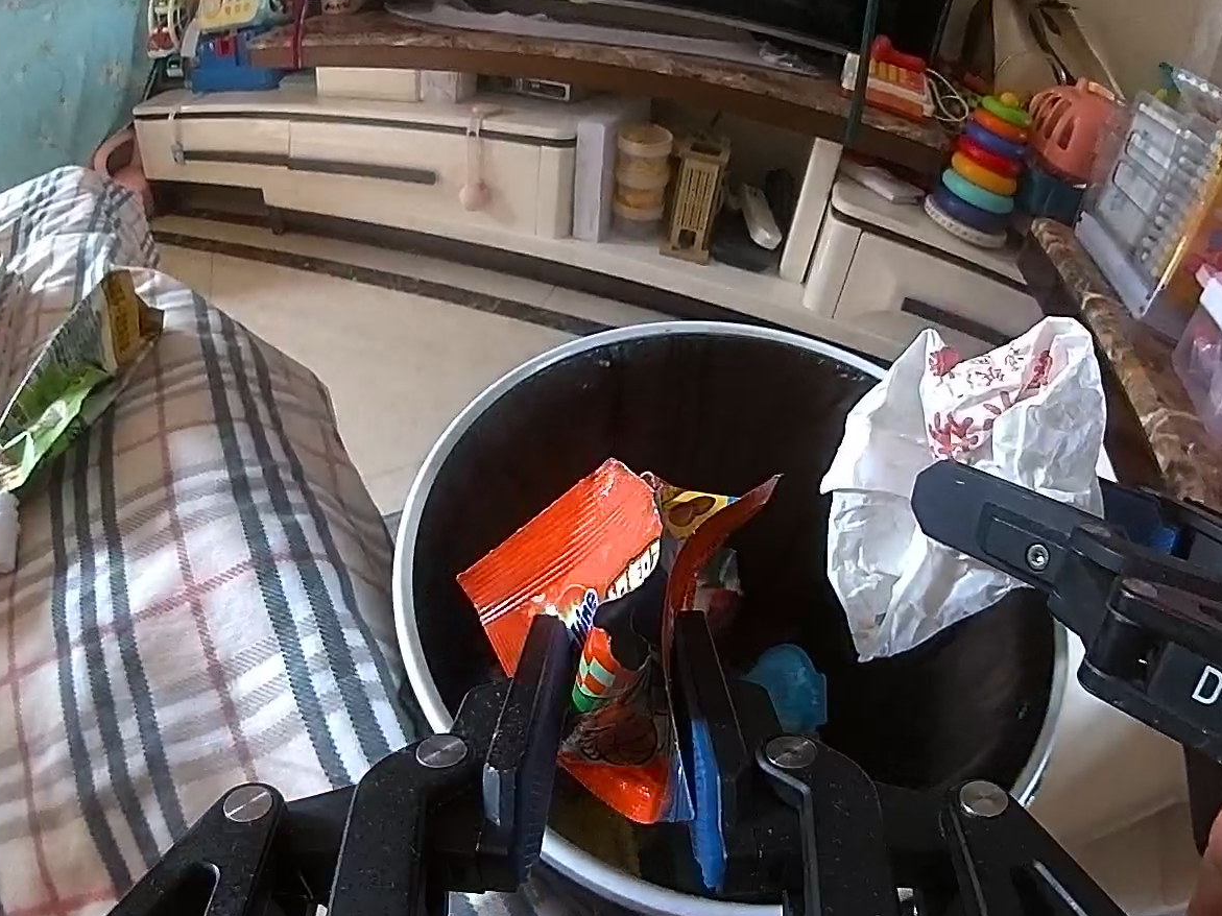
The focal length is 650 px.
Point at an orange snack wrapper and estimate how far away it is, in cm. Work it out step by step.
Pixel: (570, 556)
Edge pixels: (484, 631), (658, 494)
Apparent size = sqrt((658 - 484)^2 + (631 - 494)^2) = 221 px
Actual size: about 4.4 cm
Depth = focal length * actual size / apparent size = 650 * 4.4 / 221 = 12.9 cm
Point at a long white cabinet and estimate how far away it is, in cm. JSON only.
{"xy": [392, 160], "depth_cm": 100.6}
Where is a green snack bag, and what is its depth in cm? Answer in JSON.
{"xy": [69, 379], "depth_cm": 19.2}
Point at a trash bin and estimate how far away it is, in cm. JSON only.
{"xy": [434, 514], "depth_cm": 17.6}
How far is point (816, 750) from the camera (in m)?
0.075
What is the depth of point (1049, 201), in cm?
72.4
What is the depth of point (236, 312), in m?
1.038
